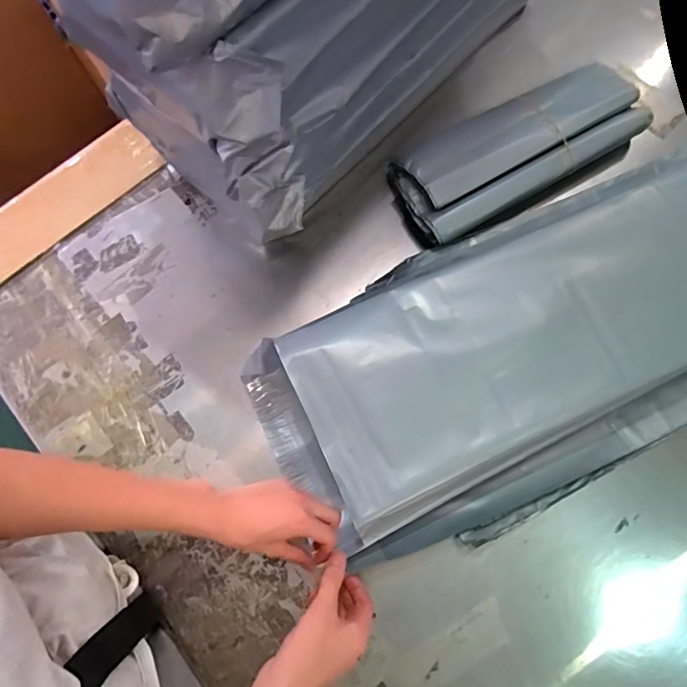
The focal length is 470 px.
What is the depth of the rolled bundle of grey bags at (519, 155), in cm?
68.3
